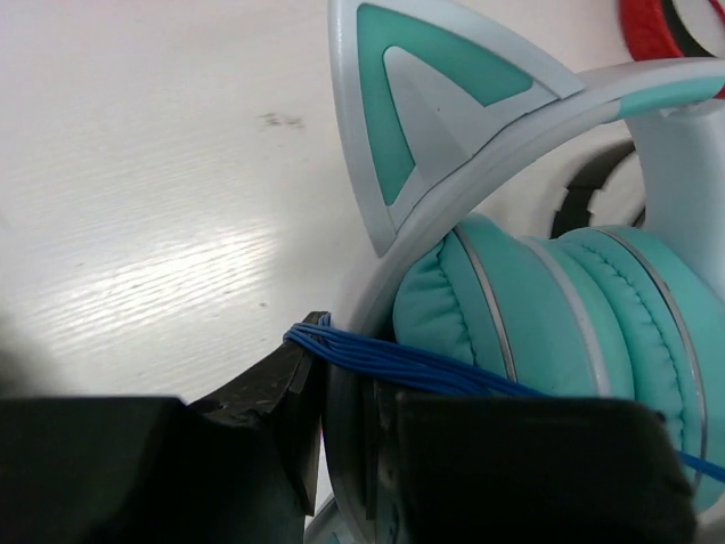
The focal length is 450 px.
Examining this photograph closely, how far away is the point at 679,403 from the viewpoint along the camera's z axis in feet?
0.311

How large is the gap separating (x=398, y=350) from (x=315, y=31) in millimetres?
250

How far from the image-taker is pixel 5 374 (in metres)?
0.267

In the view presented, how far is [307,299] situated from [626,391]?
0.218 m

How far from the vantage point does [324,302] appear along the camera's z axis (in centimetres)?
29.1

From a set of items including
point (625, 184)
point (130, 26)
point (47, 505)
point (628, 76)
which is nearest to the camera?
point (47, 505)

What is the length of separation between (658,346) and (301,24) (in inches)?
10.45

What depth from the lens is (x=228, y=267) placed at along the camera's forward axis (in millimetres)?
281

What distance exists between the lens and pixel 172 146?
0.885 feet

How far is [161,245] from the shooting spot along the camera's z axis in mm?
274

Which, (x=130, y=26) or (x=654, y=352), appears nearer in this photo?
(x=654, y=352)

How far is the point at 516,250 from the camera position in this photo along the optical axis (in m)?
0.098

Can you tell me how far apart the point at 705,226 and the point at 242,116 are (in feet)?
0.800

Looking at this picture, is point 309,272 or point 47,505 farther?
point 309,272

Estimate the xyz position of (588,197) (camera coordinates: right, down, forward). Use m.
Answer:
(0.128, -0.042, 0.253)

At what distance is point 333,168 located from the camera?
0.285 m

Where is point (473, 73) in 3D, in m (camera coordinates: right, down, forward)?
(0.021, -0.038, 0.085)

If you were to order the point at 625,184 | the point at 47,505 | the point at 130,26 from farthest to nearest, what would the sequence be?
1. the point at 625,184
2. the point at 130,26
3. the point at 47,505

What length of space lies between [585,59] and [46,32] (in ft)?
1.101

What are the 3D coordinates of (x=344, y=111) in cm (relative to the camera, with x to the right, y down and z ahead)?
(-0.3, -3.1, 8.6)

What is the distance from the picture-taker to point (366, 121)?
0.086 m
